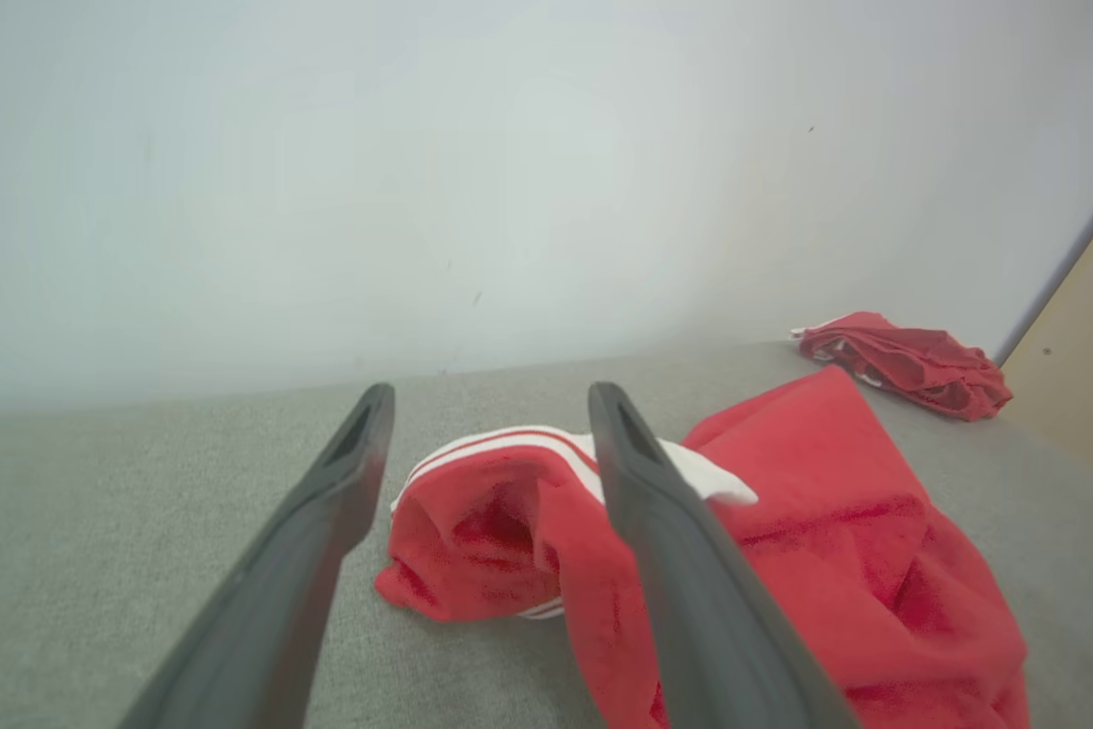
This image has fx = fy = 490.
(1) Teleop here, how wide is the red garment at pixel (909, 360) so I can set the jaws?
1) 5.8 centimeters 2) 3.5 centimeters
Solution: 1) 5.8 centimeters
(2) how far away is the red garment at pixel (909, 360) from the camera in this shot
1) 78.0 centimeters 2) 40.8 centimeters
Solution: 2) 40.8 centimeters
